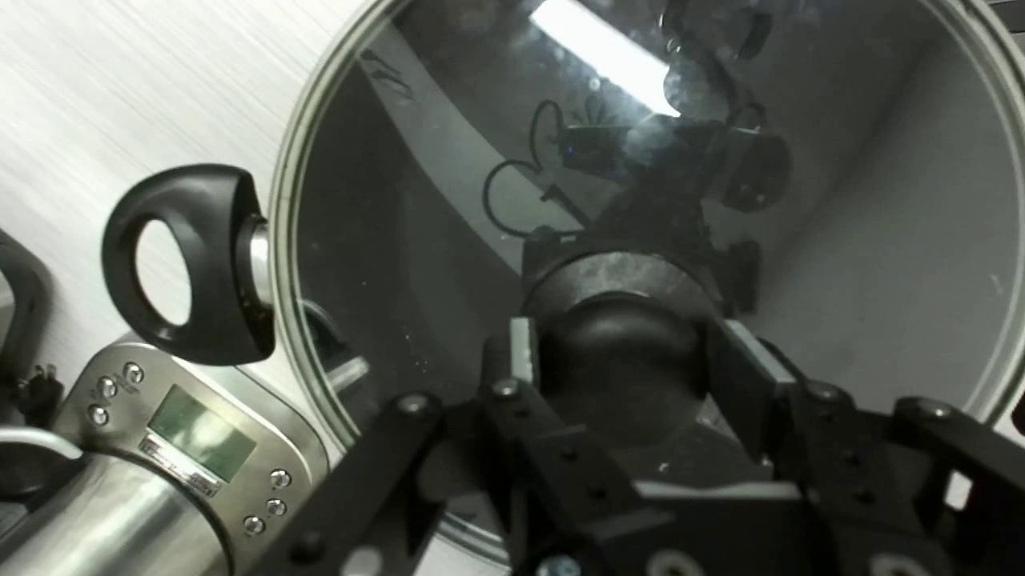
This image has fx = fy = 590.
The lid at (773, 138) vs the display at (186, 425), which is nearer the lens?

The lid

